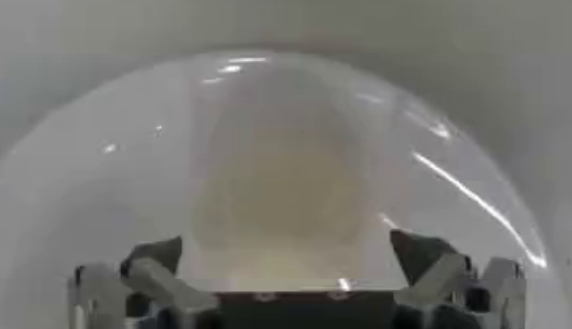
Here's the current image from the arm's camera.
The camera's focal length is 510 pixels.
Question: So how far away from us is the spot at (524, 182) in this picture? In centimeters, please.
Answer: 27.7

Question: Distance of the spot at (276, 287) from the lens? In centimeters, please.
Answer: 25.8

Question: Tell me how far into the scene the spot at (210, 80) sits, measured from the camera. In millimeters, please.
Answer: 234

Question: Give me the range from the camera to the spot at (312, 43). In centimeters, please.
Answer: 26.1

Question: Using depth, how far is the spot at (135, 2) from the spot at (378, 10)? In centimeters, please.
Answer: 12.5

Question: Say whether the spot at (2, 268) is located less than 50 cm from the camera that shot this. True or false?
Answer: true

